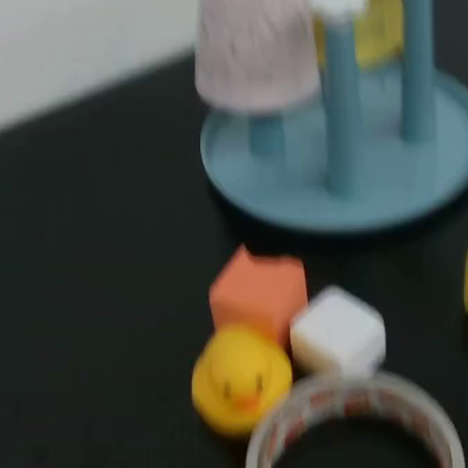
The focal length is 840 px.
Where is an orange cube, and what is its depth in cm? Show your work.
Position in the image: (260, 291)
Endpoints: (215, 281), (304, 306)
Apparent size = √((304 − 215)² + (306 − 281)²) = 92 px
Actual size ≈ 4.7 cm
Distance = focal length × actual size / apparent size = 840 × 4.7 / 92 = 42.9 cm
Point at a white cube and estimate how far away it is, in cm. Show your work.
Position in the image: (336, 336)
Endpoints: (290, 329), (384, 329)
Apparent size = 384 − 290 = 94 px
Actual size ≈ 4.5 cm
Distance = focal length × actual size / apparent size = 840 × 4.5 / 94 = 40.2 cm
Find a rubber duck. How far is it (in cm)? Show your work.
Position in the image: (242, 377)
Endpoints: (201, 415), (272, 341)
Apparent size = √((272 − 201)² + (415 − 341)²) = 103 px
Actual size ≈ 4.7 cm
Distance = focal length × actual size / apparent size = 840 × 4.7 / 103 = 38.3 cm
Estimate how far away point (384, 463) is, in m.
0.38
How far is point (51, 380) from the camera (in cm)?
42.6
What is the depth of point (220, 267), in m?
0.49
